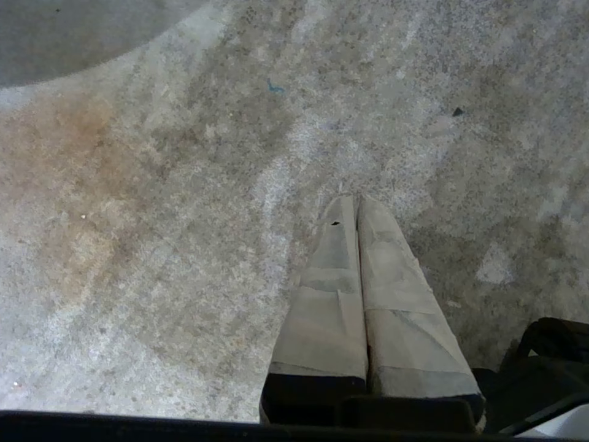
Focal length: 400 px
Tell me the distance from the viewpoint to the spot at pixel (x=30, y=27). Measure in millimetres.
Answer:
I'd estimate 528 millimeters.
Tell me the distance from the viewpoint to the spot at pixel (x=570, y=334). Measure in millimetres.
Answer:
I'd estimate 449 millimeters.
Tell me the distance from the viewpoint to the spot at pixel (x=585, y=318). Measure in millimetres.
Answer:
I'd estimate 538 millimeters.
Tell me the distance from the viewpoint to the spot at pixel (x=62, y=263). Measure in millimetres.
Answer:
I'd estimate 568 millimeters.
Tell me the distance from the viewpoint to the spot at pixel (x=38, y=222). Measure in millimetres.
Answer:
I'd estimate 562 millimeters.
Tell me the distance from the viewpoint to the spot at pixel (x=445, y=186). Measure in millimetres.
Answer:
I'd estimate 524 millimeters.
